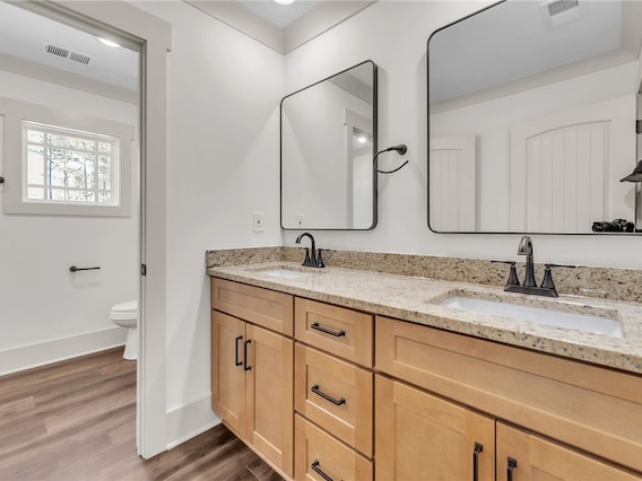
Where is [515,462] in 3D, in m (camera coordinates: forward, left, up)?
(0.72, -0.45, -0.51)

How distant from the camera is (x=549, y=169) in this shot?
1163 mm

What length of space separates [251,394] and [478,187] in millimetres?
1382

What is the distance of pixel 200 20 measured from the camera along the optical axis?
68.6 inches

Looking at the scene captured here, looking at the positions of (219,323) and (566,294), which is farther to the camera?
(219,323)

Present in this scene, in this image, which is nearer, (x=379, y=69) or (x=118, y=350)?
(x=379, y=69)

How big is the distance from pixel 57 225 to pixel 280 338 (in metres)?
2.49

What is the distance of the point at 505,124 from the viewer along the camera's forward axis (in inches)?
49.9

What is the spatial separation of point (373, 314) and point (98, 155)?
10.4 feet

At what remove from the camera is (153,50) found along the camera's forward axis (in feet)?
5.11

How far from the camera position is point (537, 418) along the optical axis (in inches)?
27.3

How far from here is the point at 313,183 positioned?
6.52 ft

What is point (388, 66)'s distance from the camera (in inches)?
64.6

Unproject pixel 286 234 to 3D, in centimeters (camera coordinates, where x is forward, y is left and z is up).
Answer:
(217, 23, 4)

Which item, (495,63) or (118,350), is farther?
(118,350)

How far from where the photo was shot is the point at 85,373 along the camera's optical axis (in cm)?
242

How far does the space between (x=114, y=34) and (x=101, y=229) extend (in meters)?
1.96

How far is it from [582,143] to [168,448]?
2.25m

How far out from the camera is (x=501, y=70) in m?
1.29

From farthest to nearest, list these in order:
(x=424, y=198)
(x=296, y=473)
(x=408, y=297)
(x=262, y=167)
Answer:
(x=262, y=167)
(x=424, y=198)
(x=296, y=473)
(x=408, y=297)

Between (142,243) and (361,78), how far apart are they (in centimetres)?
143

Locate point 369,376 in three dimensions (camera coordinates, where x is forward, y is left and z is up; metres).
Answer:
(1.00, -0.15, -0.43)

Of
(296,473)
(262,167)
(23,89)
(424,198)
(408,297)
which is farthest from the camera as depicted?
(23,89)
